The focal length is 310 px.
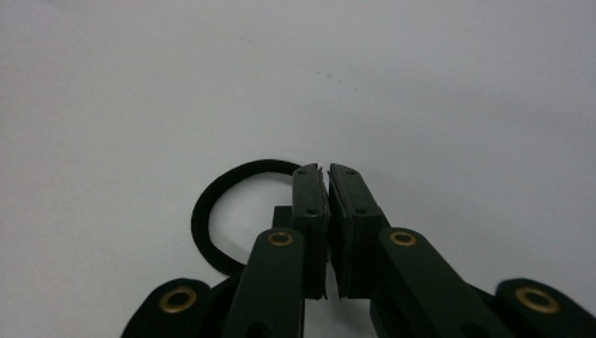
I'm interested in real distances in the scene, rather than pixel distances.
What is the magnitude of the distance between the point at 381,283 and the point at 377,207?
0.058 feet

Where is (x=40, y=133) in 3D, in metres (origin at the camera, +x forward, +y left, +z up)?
(0.139, 0.118, 0.016)

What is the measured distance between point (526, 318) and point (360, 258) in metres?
0.033

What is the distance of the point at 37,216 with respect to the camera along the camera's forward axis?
4.73 inches

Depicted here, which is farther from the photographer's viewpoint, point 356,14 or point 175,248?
point 356,14

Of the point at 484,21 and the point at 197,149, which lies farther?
the point at 484,21

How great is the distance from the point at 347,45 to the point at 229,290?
0.431 ft

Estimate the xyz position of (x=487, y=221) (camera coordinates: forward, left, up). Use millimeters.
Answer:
(109, -68, -19)

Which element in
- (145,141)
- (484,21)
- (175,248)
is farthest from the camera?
(484,21)

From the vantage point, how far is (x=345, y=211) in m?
0.076

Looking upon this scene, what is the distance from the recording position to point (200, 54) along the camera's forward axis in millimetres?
157

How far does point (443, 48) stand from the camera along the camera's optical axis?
0.149 m

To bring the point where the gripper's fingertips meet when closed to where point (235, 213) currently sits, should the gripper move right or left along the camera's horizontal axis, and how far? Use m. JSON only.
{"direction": "left", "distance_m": 0.032}

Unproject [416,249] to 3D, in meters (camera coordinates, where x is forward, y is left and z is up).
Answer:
(0.064, -0.025, -0.017)

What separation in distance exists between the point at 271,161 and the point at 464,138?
0.261 ft

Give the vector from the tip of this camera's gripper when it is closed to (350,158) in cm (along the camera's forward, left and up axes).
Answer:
(1.2, -1.3, 1.1)

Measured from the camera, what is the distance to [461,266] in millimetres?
103

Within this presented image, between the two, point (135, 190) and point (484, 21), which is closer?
point (135, 190)

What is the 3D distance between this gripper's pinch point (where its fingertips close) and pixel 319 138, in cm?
2.5

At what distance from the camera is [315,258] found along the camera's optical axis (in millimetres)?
74

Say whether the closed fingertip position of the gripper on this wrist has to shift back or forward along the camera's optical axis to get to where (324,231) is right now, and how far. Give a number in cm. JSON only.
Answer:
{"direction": "back", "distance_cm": 3.8}

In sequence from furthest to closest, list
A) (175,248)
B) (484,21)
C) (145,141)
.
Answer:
(484,21)
(145,141)
(175,248)

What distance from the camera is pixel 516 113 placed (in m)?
0.130

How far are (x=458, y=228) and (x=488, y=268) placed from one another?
15 mm

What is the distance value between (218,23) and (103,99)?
0.072m

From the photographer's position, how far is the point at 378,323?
6.9 cm

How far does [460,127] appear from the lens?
128 millimetres
